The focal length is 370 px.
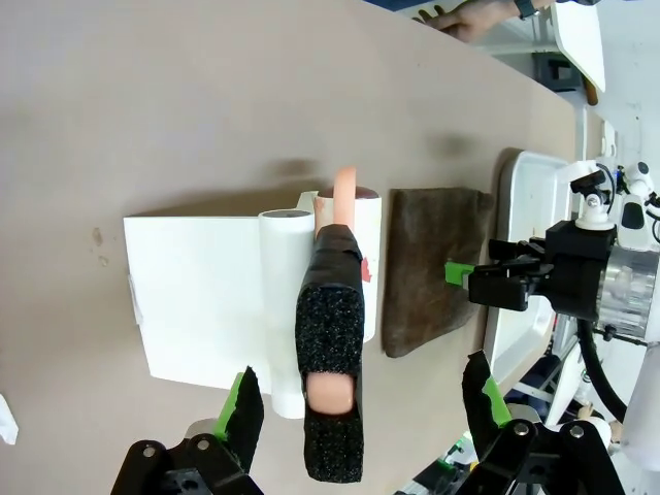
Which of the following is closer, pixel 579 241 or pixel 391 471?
pixel 579 241

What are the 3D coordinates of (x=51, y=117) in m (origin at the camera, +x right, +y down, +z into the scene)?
(-0.149, -0.073, 0.151)

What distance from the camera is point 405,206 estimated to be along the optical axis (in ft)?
1.086

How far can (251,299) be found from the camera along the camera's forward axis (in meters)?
0.188

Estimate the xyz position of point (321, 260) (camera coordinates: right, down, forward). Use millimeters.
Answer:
(-3, 2, 125)

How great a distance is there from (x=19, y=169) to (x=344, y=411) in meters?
0.198

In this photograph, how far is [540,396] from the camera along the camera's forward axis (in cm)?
173.4

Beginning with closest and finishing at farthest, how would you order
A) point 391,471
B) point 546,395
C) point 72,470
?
point 72,470, point 391,471, point 546,395

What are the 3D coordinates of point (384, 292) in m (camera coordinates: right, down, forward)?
(0.051, 0.037, 0.350)

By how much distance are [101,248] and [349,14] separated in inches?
9.78

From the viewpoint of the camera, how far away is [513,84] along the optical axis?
0.453 m

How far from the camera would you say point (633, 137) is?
88.58 inches

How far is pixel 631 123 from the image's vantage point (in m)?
2.230

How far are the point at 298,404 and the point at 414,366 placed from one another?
258mm

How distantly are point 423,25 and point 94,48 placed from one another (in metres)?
0.295

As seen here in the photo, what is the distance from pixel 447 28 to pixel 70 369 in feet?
1.847

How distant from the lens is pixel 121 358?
0.203m

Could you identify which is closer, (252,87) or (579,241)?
(252,87)

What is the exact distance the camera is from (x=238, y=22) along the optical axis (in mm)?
207

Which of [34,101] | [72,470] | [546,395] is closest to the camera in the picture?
[34,101]

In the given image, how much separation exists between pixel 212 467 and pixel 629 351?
11.800 ft

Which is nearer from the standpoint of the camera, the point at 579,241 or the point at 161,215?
the point at 161,215

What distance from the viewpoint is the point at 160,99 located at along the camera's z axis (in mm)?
190
